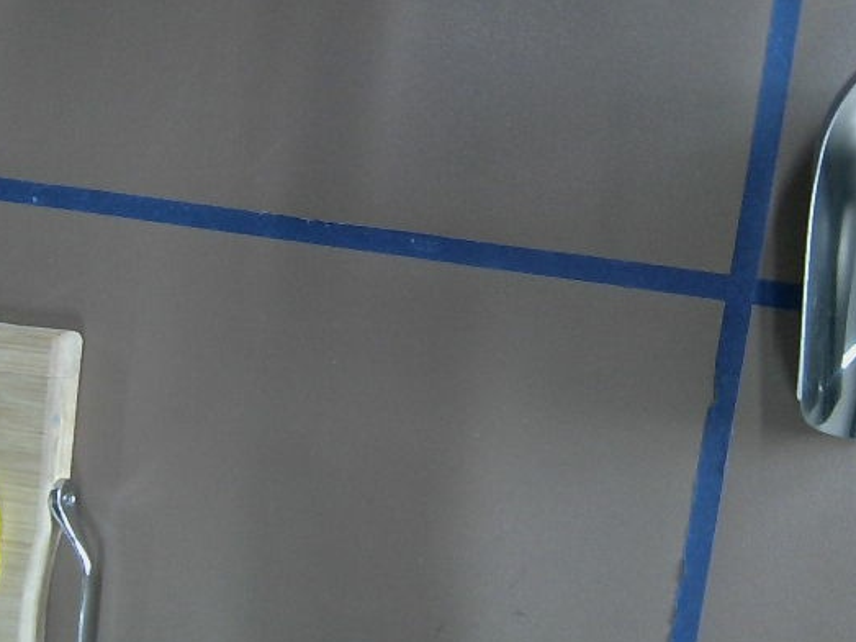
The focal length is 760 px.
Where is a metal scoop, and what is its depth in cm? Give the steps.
Position in the image: (850, 326)
Edge pixels: (847, 89), (847, 436)
Span in pixels = 436 − 89 = 347 px
Real span ≈ 12.2 cm
Distance = focal length × real span / span in pixels = 760 × 12.2 / 347 = 26.7 cm
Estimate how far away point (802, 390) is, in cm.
27.3
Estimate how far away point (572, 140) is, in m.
0.288
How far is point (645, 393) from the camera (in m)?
0.287
